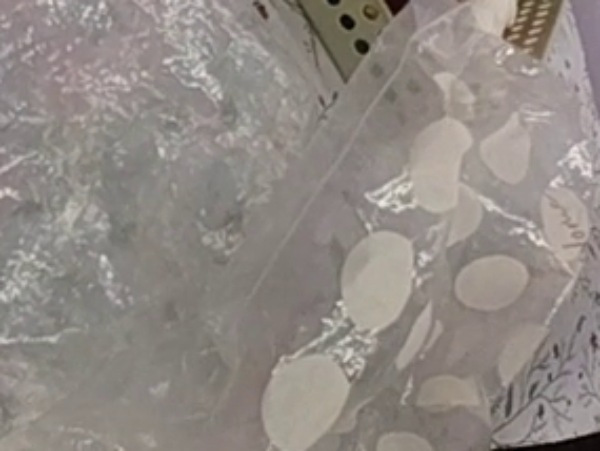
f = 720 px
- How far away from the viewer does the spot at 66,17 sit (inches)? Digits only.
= 10.0
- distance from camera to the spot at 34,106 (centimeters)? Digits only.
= 23.7
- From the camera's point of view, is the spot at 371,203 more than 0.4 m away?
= No
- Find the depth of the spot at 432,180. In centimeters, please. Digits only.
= 22.5
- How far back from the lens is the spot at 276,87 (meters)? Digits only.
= 0.338
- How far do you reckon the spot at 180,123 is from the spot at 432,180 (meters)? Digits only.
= 0.113
